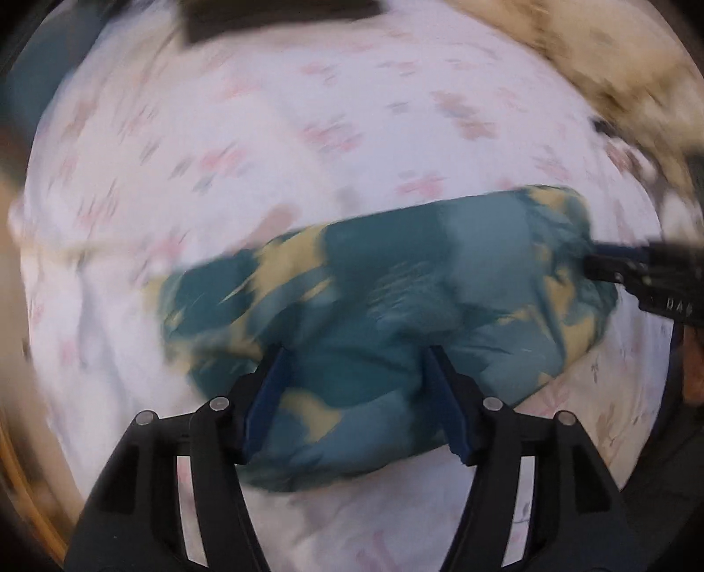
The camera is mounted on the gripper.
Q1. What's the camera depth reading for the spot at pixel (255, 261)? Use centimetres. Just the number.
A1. 12.1

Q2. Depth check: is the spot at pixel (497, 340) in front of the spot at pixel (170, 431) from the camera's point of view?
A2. Nope

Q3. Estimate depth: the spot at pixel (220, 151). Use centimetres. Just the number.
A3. 15.3

